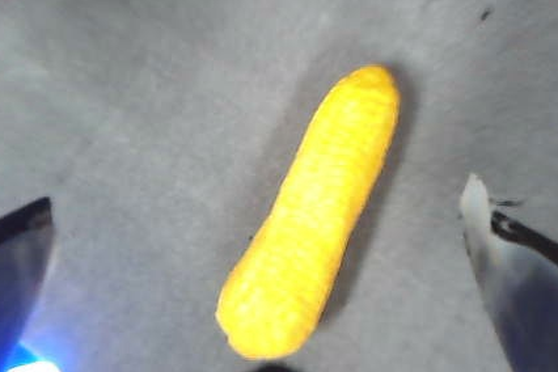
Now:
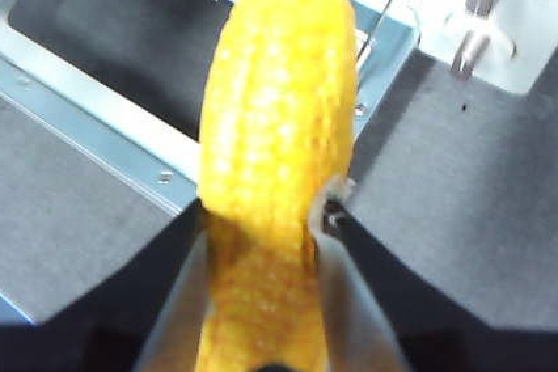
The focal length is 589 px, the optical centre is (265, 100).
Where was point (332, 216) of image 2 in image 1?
on the gripper
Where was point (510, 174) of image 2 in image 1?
[545, 100]
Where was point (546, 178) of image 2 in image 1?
out of view
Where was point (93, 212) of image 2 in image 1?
[30, 170]
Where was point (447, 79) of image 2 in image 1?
out of view
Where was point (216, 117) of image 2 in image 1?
moved
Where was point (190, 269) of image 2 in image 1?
on the gripper
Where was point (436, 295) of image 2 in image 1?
on the gripper
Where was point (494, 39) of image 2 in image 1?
out of view
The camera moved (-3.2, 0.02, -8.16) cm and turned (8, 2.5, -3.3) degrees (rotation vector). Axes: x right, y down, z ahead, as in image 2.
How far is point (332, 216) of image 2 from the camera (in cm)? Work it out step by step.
In image 1: it moves with the camera, so can't triangulate
Depth by eye ≈ 11.8 cm
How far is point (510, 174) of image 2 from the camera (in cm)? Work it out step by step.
In image 1: (545, 100)
Lens distortion: small
Corrected for the turn = (545, 100) rotated by (-8, -2.5, 3.3) degrees = (514, 197)
Parallax in y = 197 - 174 = 23 px
Pixels from centre = 197 - 100 = 97 px
Depth = (focal length × move down - pixels from centre × move ahead) / parallax = (589 × 0.02 - 97 × (-8.16)) / 23 = (11.78 - (-791.52)) / 23 = 803.3 / 23 = 34.9 cm
